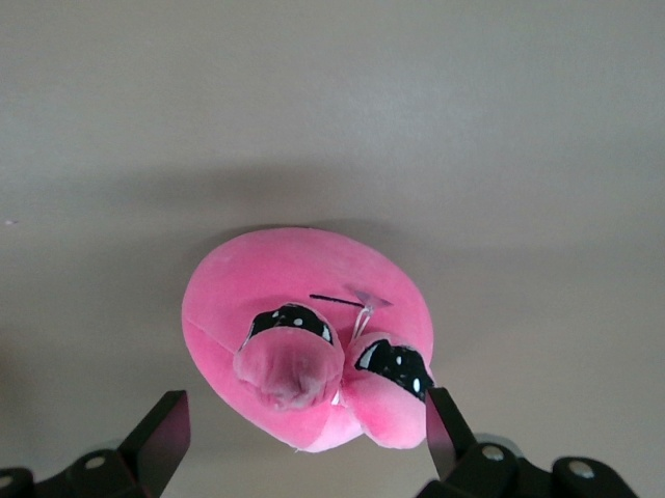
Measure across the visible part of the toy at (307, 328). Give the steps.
Actual size ~ 14.8 cm
Endpoints: (307, 228), (307, 450)
Size in the image = 450 - 228 = 222 px
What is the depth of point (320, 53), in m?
0.313
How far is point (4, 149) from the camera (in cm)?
32.6
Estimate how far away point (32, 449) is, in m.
0.399
